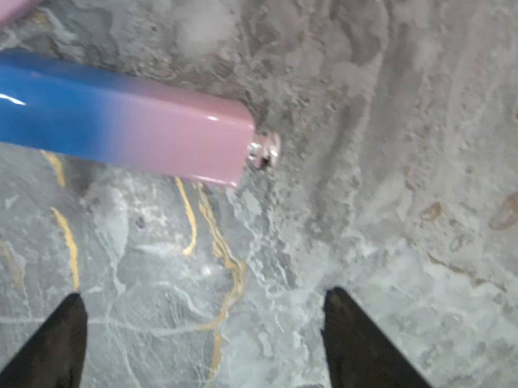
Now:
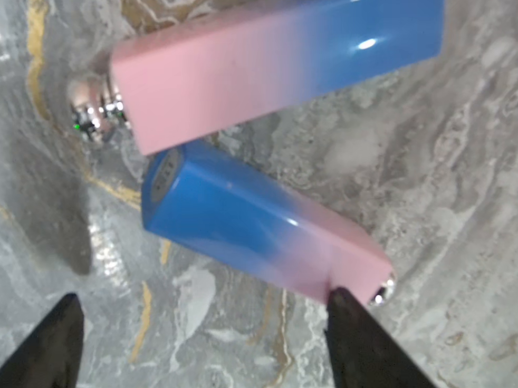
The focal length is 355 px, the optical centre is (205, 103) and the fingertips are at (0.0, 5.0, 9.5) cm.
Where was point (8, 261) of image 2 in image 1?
out of view
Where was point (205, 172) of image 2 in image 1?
[3, 66]
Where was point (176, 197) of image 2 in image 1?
out of view
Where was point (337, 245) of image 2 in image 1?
[174, 111]
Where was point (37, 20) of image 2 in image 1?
out of view
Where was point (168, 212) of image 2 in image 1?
out of view
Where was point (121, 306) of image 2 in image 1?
[42, 235]
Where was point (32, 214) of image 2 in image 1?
out of view
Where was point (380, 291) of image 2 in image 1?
[264, 160]
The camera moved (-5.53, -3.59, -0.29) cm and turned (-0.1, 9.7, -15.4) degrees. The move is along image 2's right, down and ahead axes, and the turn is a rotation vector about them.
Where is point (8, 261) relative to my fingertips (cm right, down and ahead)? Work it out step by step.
Match in image 1: out of view, so can't triangulate
Depth by eye ≈ 9.6 cm
Right of the camera ≈ -5.3 cm
Down from the camera ≈ 4.0 cm
Offset = (right, down, depth) − fingertips = (-5.3, 4.0, 9.6) − (0.0, 5.0, 9.5) = (-5.3, -1.0, 0.1) cm
Would the fingertips close on that exact spot? no
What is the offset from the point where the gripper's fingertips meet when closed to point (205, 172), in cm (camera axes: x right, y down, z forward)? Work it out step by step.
Match in image 1: (3, 66)
Lens distortion: small
Corrected for the turn = (3, 66) rotated by (0.1, -9.7, 15.4) degrees = (-65, -6)
Disparity in x = -65 − 205 = -270 px
Pixels from centre = -65 − 205 = -270 px
Depth = (focal length × move right − pixels from centre × move ahead) / disparity = (355 × (-5.53) − (-270) × (-0.29)) / (-270) = (-1963.15 − 78.3) / (-270) = -2041.45 / (-270) = 7.6 cm
Right of the camera = (x − centre x) × depth / focal length = (205 − 205) × 7.6 / 355 = 0.0 cm
Down from the camera = (y − centre y) × depth / focal length = (172 − 103) × 7.6 / 355 = 1.5 cm
Offset = (right, down, depth) − fingertips = (0.0, 1.5, 7.6) − (0.0, 5.0, 9.5) = (0.0, -3.5, -1.9) cm
Would the fingertips close on that exact spot? no
